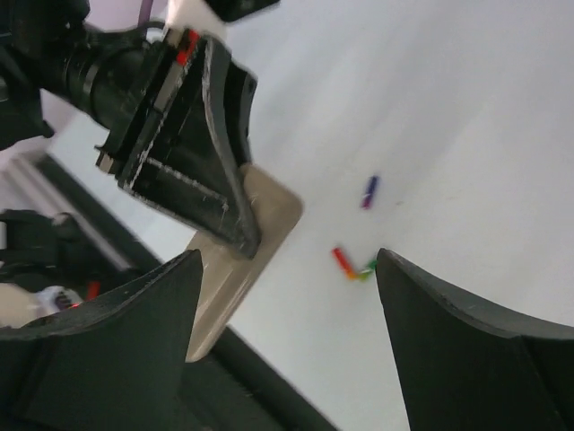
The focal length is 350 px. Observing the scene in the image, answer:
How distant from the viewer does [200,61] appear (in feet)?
0.658

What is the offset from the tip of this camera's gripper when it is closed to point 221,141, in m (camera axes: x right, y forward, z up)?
(-0.040, 0.056, 0.061)

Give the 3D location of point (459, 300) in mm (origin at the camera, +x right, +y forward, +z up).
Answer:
(44, 91, -21)

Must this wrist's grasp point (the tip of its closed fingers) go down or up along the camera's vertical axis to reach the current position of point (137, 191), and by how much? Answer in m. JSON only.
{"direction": "up", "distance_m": 0.032}

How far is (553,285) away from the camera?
0.359 metres

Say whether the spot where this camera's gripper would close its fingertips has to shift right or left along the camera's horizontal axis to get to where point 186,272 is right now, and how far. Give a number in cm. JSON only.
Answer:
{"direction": "left", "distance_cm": 3.7}

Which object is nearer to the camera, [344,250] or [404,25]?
[344,250]

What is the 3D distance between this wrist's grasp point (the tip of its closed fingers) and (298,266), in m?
0.296

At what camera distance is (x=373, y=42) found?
506mm

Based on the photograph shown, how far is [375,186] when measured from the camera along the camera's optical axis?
0.443 metres

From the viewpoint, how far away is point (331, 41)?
0.528m

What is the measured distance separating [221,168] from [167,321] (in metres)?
0.114

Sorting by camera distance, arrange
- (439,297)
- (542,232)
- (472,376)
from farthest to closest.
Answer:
(542,232) > (439,297) > (472,376)

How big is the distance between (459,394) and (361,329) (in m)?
0.337

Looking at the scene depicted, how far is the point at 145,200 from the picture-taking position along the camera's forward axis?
208 mm

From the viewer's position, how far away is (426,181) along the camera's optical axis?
0.427 m

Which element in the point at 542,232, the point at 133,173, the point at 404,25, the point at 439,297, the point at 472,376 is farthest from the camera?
the point at 404,25

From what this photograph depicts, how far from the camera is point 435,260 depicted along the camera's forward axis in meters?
0.399

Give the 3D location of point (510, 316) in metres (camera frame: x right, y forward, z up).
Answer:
(0.051, 0.080, -0.023)

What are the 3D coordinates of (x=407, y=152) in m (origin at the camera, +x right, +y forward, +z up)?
(0.148, 0.445, 0.083)

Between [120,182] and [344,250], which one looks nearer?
[120,182]

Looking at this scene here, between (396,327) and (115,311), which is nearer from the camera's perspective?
(115,311)

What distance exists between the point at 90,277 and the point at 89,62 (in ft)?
1.206

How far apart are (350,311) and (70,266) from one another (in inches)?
14.64

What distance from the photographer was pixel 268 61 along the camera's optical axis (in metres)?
0.549

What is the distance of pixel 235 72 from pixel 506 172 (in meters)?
0.337

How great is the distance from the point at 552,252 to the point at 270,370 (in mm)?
338
